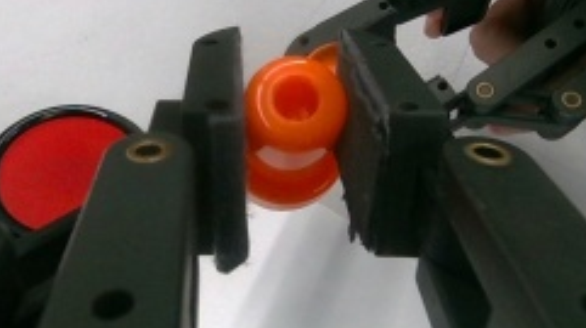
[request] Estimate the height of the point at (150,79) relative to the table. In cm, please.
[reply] 0.0 centimeters
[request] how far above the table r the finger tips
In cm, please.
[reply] 11.6 centimeters
